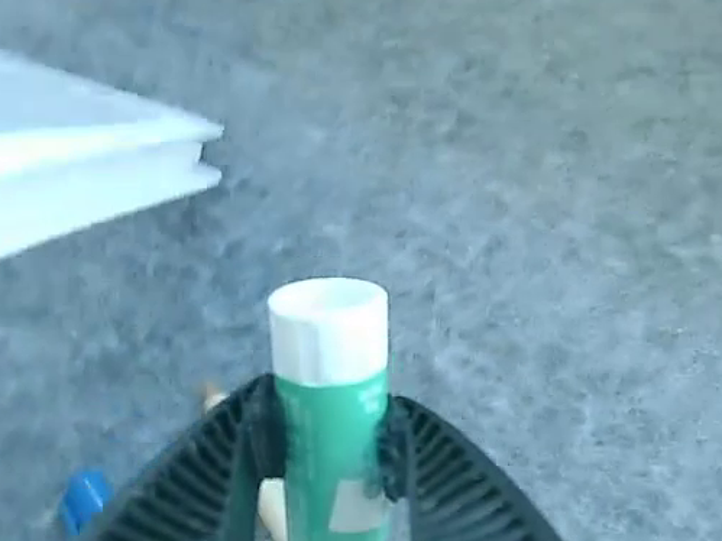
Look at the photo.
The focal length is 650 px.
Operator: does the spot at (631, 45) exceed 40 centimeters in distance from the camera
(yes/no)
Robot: no
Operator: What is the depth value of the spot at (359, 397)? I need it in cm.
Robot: Estimated at 11.1 centimeters.
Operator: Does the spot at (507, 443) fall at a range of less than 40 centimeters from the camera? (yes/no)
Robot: yes
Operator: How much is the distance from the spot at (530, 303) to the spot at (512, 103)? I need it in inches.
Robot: About 2.9 inches.
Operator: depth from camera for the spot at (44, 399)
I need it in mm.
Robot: Roughly 208 millimeters.
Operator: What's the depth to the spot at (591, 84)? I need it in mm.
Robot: Maybe 235 millimeters.
